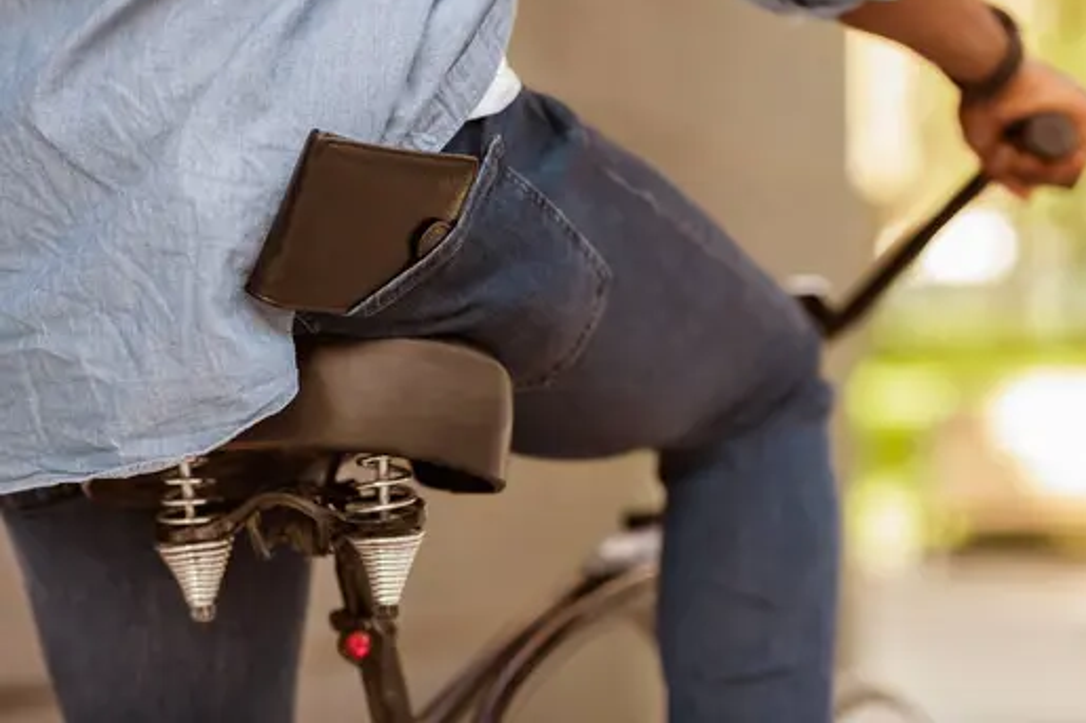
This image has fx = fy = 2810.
Which is the closer of the two, the jeans back pocket or the wristwatch? Answer: I'd say the jeans back pocket.
How far into the scene is the bicycle handlebar, counting from the camera? No need to be exact. Answer: Roughly 1.9 m from the viewpoint.
would the jeans back pocket be more than 0.07 m across
Reply YES or NO. Answer: YES.
